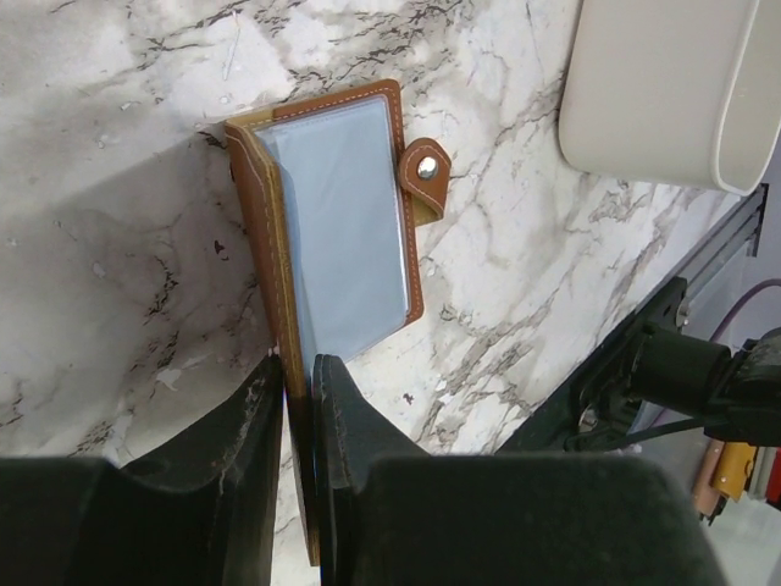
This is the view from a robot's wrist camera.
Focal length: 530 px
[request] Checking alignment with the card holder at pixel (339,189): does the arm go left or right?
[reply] Right
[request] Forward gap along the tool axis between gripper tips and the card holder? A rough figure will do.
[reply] About 3 inches
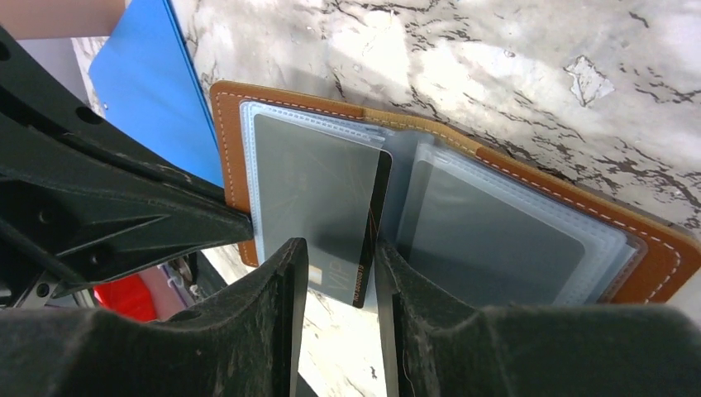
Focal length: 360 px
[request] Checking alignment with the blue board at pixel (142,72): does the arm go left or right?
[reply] Left
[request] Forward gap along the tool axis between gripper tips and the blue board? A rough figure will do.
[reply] About 7 inches
